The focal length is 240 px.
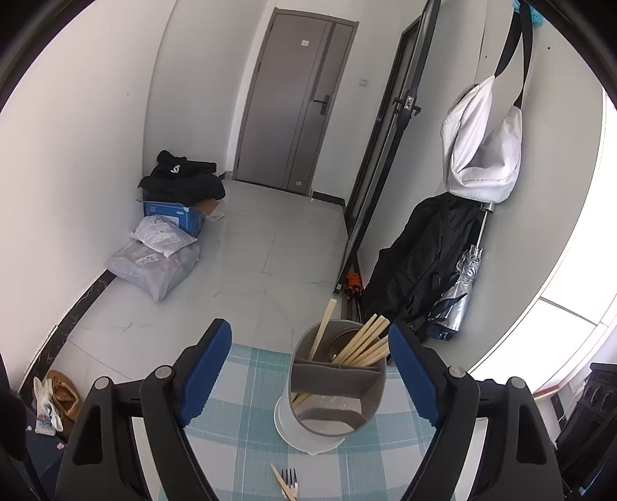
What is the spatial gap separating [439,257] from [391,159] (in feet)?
1.818

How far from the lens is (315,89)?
1825mm

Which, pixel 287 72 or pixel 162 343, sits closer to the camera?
pixel 162 343

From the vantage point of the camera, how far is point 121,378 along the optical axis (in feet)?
1.827

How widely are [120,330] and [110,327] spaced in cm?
5.1

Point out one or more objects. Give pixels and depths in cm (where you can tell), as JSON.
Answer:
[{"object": "fork", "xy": [290, 482]}, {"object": "checked cloth", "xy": [235, 420], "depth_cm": 27.7}]

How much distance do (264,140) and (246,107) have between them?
40.0cm

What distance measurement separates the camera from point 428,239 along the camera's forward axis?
0.464 m

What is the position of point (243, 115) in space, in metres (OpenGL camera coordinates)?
(-0.640, 1.461, -1.951)

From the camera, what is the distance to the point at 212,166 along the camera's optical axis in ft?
4.493

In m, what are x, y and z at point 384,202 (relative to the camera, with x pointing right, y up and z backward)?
(0.399, 0.322, -1.176)

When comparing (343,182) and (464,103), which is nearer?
(464,103)

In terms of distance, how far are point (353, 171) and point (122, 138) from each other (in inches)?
81.30

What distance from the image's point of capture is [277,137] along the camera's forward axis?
2.114 meters

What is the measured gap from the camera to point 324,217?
2.090 metres

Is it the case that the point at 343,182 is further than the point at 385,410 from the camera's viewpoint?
Yes

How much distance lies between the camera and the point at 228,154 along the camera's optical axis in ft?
7.094

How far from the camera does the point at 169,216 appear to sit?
1076 mm
